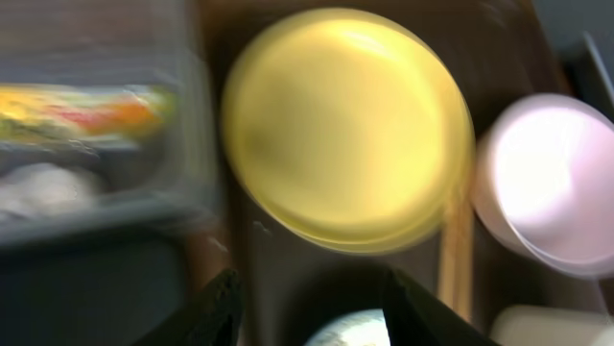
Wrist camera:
Operator: need distance the spot at pixel 286,318 to the spot at pixel 161,137
In inches, please.
Robot: 6.4
Operator: Where along the depth axis is the spot at pixel 161,137, counting from the camera? In inches, please.
Robot: 9.2
Operator: 4.9 inches — is the spot at pixel 61,111 closer than that to the camera?
Robot: Nope.
Operator: I'm wondering how far the spot at pixel 240,65 is from the spot at pixel 251,202. In inches, please.
Robot: 4.1
